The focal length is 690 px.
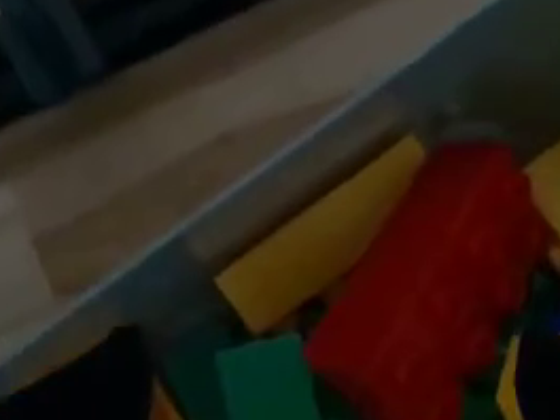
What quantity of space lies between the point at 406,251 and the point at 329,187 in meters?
0.038

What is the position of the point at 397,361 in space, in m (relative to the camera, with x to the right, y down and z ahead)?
(0.024, 0.031, 0.136)

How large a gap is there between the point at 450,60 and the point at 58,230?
0.133m

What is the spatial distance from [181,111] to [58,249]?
5.9cm

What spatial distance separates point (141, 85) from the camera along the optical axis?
222mm

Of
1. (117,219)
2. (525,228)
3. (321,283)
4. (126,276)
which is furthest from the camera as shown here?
(117,219)

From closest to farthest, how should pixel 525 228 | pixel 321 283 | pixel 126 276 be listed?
pixel 126 276 → pixel 525 228 → pixel 321 283

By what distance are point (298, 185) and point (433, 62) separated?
0.046 meters

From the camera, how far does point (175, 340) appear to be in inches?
7.45

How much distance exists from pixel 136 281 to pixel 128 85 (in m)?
0.098

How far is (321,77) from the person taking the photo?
0.218m

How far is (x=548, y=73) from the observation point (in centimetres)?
16.4

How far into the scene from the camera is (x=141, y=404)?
0.095 metres

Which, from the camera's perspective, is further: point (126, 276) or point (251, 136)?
point (251, 136)

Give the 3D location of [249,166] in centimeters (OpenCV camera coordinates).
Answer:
(-1.0, -1.3, 21.7)

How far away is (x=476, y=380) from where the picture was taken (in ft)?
0.508

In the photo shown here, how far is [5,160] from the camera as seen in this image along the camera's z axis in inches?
8.74

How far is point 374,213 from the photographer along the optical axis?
0.178m

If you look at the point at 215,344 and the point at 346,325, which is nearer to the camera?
the point at 346,325

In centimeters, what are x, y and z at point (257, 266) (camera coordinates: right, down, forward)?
(-0.6, 1.5, 17.8)

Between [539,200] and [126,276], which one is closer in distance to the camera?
[126,276]

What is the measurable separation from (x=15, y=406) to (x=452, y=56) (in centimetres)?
11.3

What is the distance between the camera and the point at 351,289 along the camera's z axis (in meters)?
0.149
